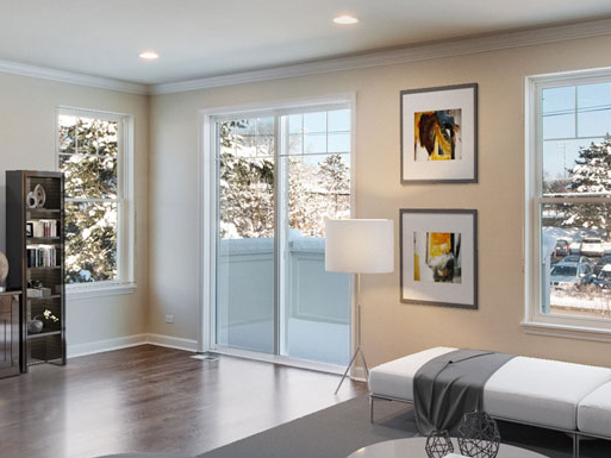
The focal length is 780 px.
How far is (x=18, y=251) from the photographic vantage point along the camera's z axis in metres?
6.76

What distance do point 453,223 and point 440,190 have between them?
0.28 meters

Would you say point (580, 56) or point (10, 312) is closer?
point (580, 56)

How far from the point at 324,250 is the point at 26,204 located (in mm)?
2574

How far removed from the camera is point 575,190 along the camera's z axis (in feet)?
17.7

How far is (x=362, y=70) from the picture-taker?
6432mm

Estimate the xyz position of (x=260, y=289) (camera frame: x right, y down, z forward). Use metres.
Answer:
(-0.42, 0.57, 7.29)

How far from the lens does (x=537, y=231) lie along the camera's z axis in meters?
5.54

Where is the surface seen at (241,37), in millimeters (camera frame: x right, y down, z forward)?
(-462, -1392, 5823)

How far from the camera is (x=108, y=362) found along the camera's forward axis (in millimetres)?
7163

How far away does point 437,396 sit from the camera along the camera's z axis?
4636mm

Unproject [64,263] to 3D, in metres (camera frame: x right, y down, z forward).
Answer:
(-2.21, 0.33, 7.28)

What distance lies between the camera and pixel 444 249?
19.5 feet

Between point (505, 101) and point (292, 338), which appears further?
point (292, 338)

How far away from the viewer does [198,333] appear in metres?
7.67

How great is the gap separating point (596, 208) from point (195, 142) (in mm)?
3930

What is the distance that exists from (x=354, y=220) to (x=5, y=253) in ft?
10.3

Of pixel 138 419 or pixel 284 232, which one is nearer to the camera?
pixel 138 419

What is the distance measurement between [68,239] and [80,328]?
2.82 feet

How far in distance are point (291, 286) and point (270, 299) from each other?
9.9 inches

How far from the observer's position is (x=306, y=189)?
6937mm
